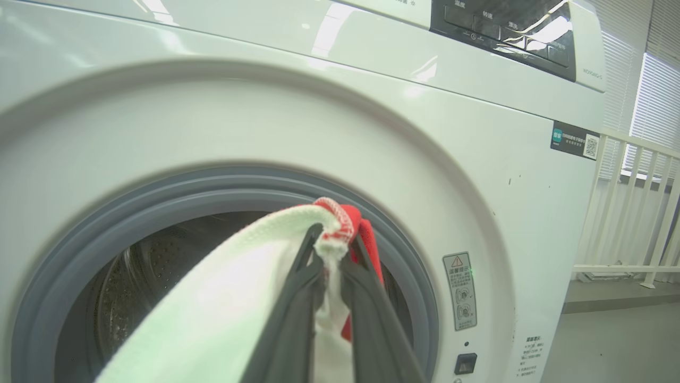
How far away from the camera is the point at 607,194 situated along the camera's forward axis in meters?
1.424

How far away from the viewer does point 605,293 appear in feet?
4.602

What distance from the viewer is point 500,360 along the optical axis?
23.2 centimetres

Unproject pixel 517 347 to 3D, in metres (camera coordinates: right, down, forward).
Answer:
(0.157, 0.129, 0.225)

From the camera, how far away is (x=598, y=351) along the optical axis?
107.0 cm

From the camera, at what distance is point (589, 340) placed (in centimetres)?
112.7

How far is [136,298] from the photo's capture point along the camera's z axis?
0.567 ft

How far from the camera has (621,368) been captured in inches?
38.67

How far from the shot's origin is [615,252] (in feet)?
4.895

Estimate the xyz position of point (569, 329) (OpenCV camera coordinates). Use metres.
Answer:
(1.102, 0.608, 1.198)

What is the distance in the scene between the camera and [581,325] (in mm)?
1227
